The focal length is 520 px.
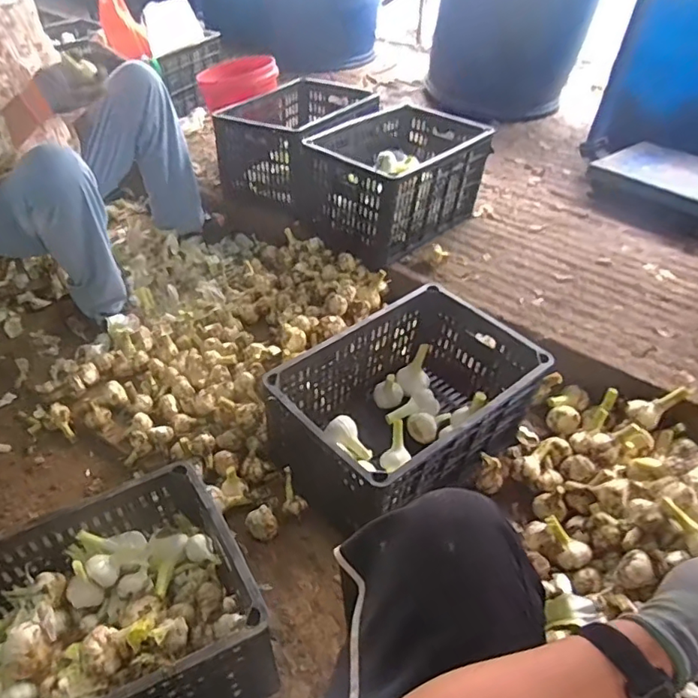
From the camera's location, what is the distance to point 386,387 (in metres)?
1.106

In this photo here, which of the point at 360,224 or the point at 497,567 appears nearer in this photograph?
the point at 497,567

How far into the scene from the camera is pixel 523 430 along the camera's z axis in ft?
3.725

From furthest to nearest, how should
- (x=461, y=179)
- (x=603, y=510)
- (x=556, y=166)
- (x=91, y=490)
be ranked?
1. (x=556, y=166)
2. (x=461, y=179)
3. (x=91, y=490)
4. (x=603, y=510)

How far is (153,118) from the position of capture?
1486 millimetres

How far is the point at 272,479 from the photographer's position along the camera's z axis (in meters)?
1.079

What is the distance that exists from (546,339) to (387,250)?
1.432 ft

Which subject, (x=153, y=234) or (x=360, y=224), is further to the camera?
(x=153, y=234)

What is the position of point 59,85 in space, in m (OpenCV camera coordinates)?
(-0.620, -0.551, 1.158)

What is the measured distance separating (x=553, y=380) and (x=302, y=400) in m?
0.528

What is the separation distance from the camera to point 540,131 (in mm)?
2160

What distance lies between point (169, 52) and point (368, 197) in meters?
1.316

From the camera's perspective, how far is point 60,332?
1.374 metres

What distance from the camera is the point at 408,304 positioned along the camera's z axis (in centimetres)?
115.1

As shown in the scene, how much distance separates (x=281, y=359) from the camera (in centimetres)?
107.2

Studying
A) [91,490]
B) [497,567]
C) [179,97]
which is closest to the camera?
[497,567]

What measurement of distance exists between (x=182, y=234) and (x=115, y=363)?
1.785ft

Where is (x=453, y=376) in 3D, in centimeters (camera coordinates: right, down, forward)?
(22.3, 6.8, 117.1)

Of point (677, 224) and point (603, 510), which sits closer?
point (603, 510)

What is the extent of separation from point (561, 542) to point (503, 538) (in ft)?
1.640

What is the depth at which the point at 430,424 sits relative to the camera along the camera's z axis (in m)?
1.042

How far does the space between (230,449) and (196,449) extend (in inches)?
2.74

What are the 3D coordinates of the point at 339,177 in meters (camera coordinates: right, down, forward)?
(-0.031, -0.420, 1.408)
